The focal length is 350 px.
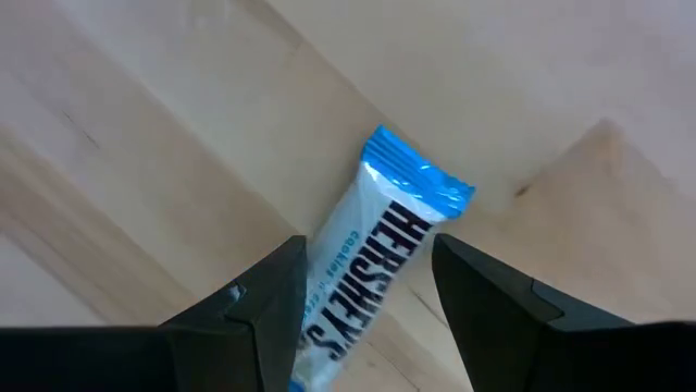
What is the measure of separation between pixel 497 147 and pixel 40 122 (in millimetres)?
148

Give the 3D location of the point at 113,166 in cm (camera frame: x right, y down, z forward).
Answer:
(-7.8, -0.9, 11.7)

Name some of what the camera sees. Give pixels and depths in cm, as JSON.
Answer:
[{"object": "blue-and-white candy", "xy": [397, 222], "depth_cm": 9.9}]

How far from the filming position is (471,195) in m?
0.10

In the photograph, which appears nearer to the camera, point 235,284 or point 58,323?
point 235,284

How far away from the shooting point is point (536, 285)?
7.3 cm

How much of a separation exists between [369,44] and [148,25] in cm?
6.9

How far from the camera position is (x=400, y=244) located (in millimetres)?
101

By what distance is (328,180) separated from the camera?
110 millimetres

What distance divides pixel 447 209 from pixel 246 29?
8.0cm

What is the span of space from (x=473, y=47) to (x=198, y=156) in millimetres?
90

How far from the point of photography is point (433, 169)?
10.2 cm

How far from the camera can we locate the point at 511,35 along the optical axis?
9.8 centimetres

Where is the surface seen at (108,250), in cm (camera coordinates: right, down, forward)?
(-8.3, 2.0, 12.2)

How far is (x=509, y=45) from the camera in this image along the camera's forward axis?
9.9 centimetres

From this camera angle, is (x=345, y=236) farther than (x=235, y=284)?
Yes

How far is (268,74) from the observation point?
0.350 feet

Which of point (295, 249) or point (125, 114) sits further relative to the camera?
point (125, 114)
